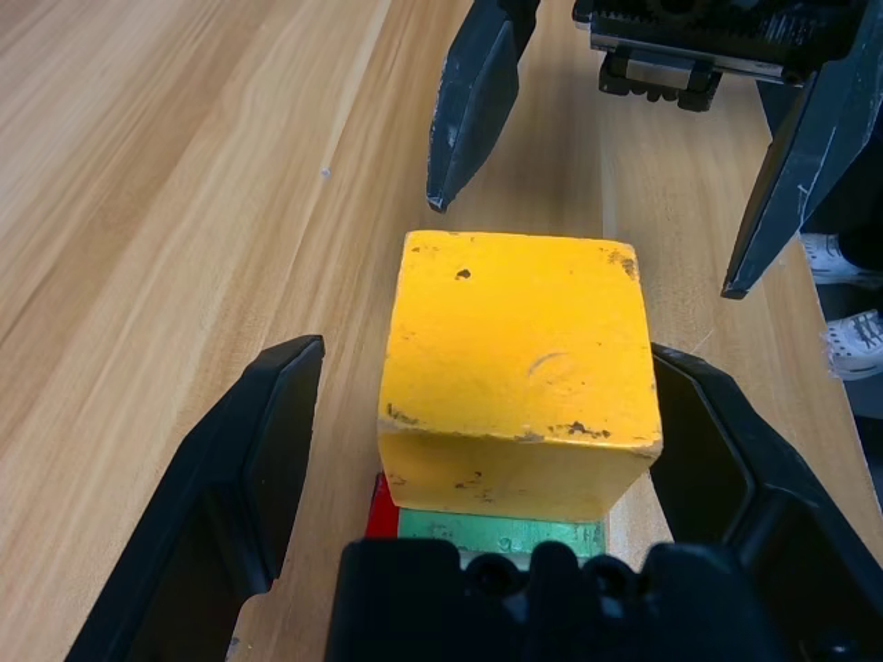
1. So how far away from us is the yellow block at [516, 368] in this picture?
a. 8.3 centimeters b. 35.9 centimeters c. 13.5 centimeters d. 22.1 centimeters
a. 8.3 centimeters
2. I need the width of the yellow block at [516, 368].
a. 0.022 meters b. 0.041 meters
b. 0.041 meters
